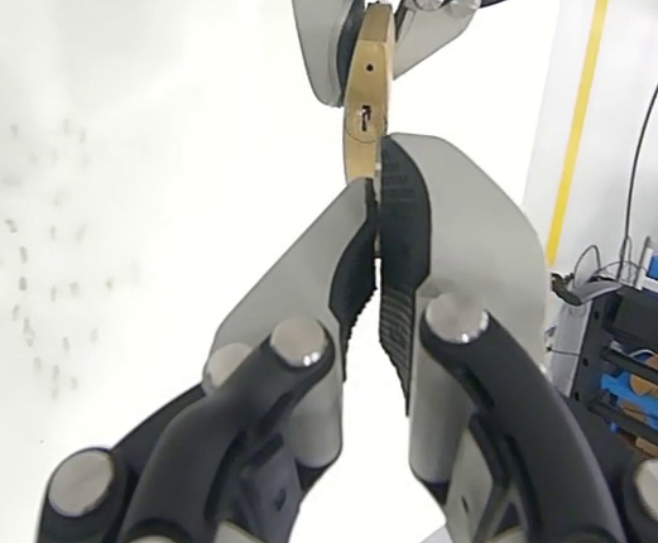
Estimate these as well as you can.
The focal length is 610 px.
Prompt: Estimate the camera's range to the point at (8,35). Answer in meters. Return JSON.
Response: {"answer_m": 0.24}

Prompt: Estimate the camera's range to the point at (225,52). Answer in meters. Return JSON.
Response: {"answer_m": 0.30}

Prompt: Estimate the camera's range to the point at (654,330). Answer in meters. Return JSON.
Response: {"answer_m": 2.26}

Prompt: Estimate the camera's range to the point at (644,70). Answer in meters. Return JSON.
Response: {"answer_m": 2.39}

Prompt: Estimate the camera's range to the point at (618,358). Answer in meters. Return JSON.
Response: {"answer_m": 2.48}

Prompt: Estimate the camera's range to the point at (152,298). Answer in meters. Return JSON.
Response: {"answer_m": 0.34}

